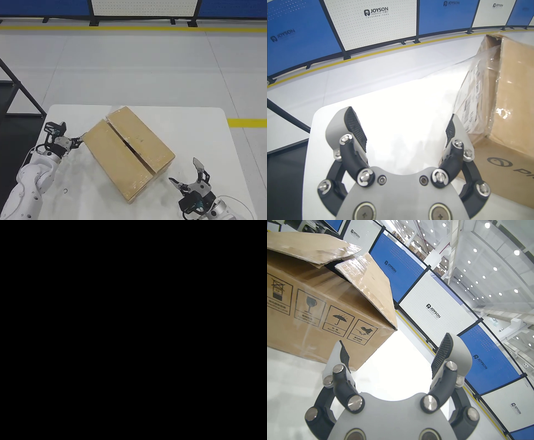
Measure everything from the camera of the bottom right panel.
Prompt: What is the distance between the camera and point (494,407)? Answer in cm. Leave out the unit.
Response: 220.6

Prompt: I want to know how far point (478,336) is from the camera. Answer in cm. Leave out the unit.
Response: 205.5

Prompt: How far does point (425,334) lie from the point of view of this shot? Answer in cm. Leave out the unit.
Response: 253.9

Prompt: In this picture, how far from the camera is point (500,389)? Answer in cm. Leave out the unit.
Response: 207.5

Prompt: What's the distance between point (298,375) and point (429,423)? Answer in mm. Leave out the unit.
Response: 243

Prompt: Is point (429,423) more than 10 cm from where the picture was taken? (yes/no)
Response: no

